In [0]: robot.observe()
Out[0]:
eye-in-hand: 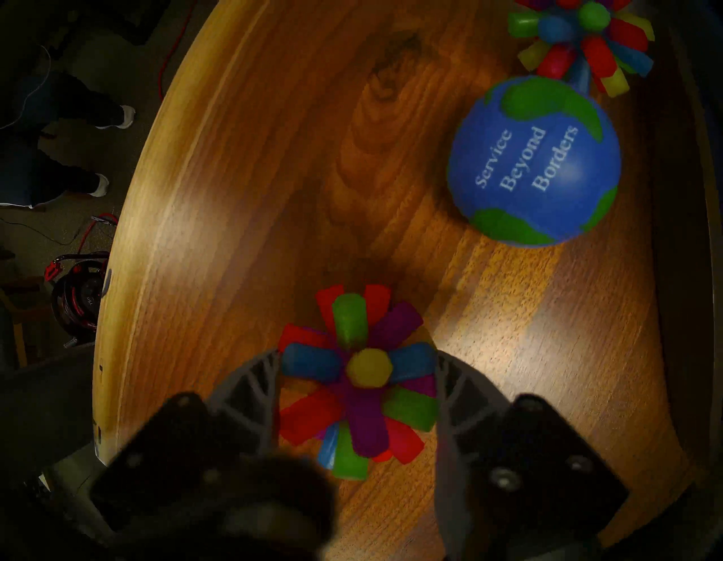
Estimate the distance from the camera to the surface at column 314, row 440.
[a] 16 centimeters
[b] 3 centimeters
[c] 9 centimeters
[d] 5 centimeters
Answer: [a]
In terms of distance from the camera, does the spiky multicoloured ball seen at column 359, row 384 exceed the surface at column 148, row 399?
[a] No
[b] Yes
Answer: [a]
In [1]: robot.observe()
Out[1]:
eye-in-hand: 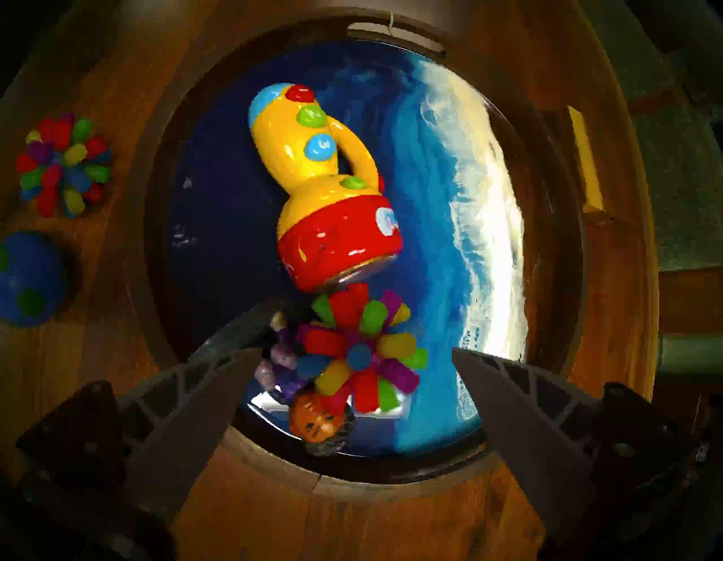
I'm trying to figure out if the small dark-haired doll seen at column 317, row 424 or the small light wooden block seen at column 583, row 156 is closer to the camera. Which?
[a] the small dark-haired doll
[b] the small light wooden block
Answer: [a]
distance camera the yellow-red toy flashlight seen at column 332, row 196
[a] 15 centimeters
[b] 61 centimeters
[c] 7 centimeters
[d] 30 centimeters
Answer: [a]
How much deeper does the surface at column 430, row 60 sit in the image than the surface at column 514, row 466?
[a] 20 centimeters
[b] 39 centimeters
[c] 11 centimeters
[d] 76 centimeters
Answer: [a]
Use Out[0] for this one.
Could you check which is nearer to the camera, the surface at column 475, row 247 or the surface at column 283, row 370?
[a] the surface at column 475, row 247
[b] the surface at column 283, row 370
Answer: [b]
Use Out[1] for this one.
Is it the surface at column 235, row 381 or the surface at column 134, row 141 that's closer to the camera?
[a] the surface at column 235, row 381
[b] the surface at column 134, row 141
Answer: [a]
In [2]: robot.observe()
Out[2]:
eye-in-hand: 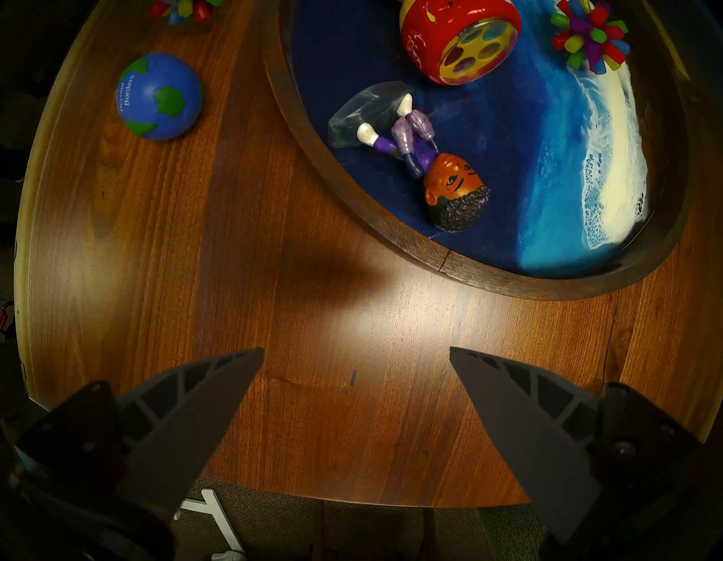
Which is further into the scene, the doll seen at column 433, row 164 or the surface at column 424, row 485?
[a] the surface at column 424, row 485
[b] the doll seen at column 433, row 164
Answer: [a]
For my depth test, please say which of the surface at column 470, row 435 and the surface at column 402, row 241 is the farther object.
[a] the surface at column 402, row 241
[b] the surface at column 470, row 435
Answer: [b]
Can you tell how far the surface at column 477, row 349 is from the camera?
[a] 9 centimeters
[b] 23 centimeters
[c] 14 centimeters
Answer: [b]
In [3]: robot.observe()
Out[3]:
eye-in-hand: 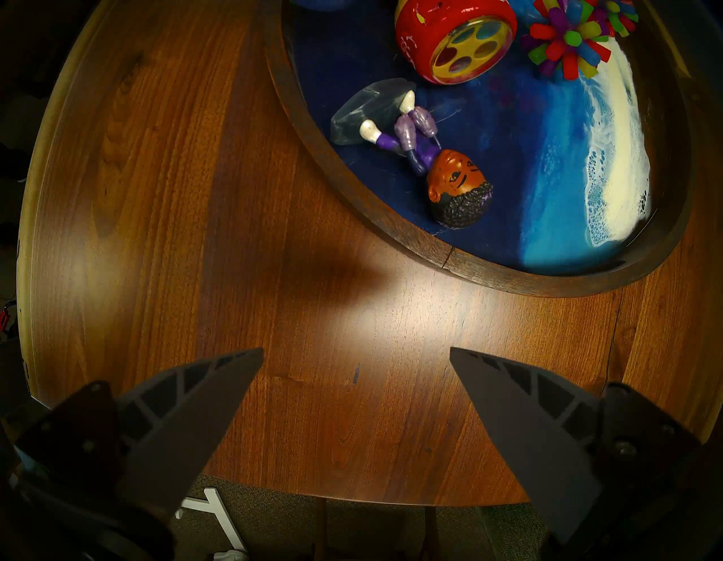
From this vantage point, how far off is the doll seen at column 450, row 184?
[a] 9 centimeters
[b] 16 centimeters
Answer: [b]
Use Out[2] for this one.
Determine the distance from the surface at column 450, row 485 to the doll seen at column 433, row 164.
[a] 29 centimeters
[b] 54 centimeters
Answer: [a]
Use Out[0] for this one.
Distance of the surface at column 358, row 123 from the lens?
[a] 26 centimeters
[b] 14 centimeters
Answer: [b]
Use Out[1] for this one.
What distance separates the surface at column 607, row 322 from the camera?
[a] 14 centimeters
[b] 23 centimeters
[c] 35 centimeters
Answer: [c]
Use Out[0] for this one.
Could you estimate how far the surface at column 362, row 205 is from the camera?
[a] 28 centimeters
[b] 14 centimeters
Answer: [b]
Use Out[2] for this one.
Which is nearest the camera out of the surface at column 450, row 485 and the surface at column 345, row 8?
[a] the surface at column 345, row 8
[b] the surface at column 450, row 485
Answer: [a]
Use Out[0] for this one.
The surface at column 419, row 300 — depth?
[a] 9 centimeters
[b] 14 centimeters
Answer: [b]
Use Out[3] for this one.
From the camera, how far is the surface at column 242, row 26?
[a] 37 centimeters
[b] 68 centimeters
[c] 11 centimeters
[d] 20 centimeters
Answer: [d]
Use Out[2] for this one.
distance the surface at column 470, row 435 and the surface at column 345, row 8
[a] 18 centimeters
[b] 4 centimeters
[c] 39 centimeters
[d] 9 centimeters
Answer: [c]
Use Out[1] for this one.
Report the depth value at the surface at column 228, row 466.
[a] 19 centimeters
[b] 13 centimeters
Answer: [a]
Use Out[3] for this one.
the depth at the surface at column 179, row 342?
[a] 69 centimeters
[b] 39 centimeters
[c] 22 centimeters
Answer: [c]
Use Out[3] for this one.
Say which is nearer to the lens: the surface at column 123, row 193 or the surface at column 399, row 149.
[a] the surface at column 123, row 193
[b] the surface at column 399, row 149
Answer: [b]
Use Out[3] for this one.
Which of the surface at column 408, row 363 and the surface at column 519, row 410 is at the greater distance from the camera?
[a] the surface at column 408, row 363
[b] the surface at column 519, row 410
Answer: [a]
